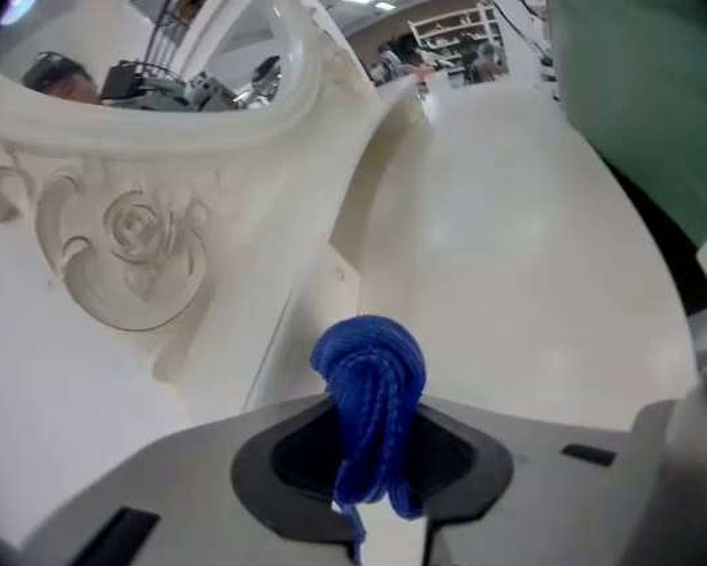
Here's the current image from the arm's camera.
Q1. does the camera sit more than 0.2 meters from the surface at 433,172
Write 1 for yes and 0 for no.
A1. 1

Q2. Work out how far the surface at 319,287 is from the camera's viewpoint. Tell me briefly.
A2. Depth: 0.161 meters.

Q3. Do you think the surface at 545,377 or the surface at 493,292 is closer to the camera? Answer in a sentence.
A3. The surface at 545,377 is closest.

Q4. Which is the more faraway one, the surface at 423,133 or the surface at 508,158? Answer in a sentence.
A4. That would be the surface at 423,133.

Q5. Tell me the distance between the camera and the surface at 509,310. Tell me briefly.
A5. 0.131 meters, roughly.

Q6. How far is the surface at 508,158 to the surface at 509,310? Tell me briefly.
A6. Roughly 0.226 meters.

